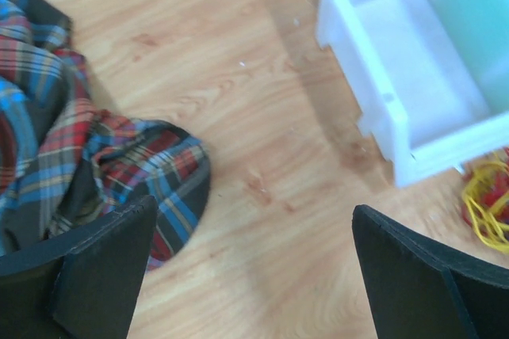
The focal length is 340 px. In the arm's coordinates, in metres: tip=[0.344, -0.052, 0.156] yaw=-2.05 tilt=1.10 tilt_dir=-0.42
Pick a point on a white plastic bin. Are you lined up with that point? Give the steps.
White plastic bin: at (450, 50)
Where the gripper would land if it went straight down: (274, 225)
Error right in the image ≈ 0.155 m
Error up in the image ≈ 0.154 m
Image right, in the arm's axes = (cos(yaw), sin(yaw)) = (cos(-2.05), sin(-2.05)) = (-0.461, -0.887)
Image up, in the arm's axes = (-sin(yaw), cos(yaw)) = (0.887, -0.461)
Move = error right * image right + error up * image up = 0.155 * (-0.461, -0.887) + 0.154 * (0.887, -0.461) = (0.065, -0.208) m
Target = tip + move = (0.344, -0.052) + (0.065, -0.208) = (0.409, -0.260) m
Distance to move = sqrt(0.065^2 + (-0.208)^2) = 0.218 m
Lined up (within 0.02 m)? 0.218 >= 0.02, so no
